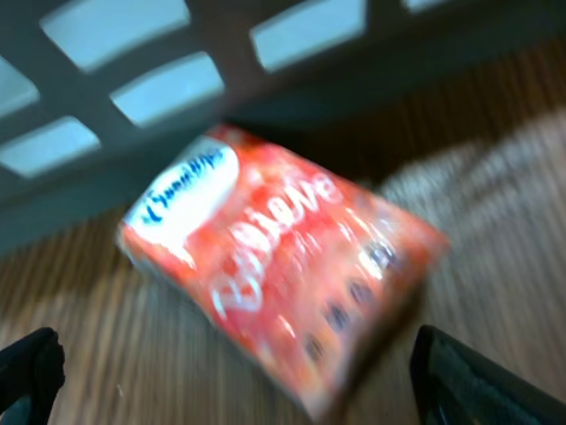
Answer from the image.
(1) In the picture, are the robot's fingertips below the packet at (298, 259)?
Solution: Yes.
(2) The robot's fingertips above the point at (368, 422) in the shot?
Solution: Yes.
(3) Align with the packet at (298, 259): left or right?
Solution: Right.
